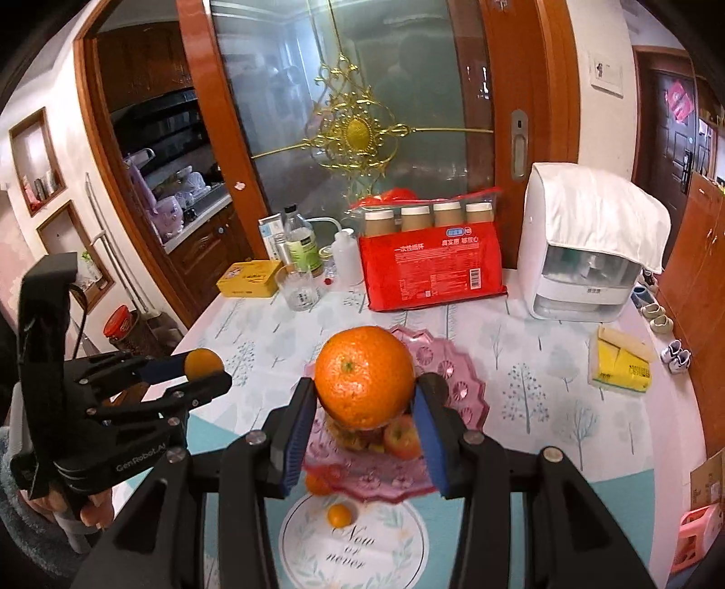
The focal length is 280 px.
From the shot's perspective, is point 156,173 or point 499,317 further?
point 156,173

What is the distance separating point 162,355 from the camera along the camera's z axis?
1.314 metres

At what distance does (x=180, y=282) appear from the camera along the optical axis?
3.997ft

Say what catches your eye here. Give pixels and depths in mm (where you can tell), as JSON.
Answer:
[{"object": "yellow packet", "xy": [621, 365]}, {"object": "bowl", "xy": [458, 376], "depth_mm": 388}]

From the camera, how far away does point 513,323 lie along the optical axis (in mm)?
497

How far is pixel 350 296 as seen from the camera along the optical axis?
2.100 ft

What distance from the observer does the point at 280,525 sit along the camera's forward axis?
0.300m

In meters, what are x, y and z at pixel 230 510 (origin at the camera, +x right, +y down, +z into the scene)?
(-0.032, 0.047, 0.047)

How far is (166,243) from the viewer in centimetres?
119.2

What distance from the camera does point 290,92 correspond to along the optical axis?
0.485 m

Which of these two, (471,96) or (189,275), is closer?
(471,96)

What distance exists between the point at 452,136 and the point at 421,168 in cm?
10.8

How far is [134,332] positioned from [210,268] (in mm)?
611

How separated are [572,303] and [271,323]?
0.657 metres

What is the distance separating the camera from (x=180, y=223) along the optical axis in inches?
49.52

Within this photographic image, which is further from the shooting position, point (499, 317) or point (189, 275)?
point (189, 275)

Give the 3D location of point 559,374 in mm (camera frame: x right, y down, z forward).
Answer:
(347, 112, 391)

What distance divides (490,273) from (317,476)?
1.556 feet
